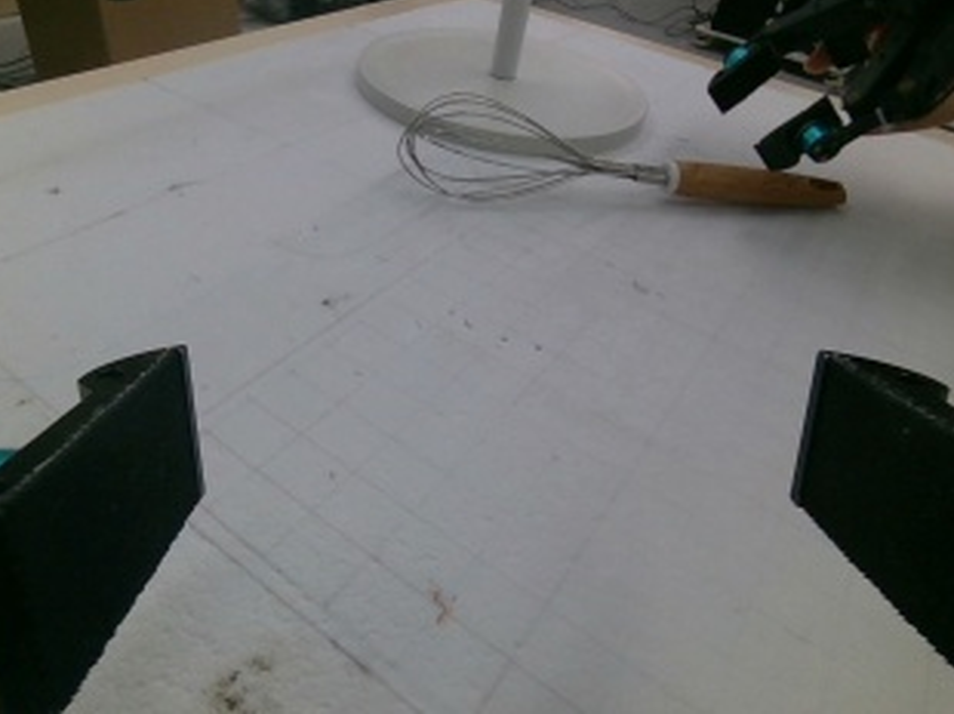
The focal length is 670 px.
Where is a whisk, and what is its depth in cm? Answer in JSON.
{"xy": [469, 136], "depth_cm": 40.9}
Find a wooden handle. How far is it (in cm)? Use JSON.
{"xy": [737, 183], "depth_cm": 38.1}
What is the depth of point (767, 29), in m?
0.375
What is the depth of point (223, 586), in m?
0.180
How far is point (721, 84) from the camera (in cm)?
39.1
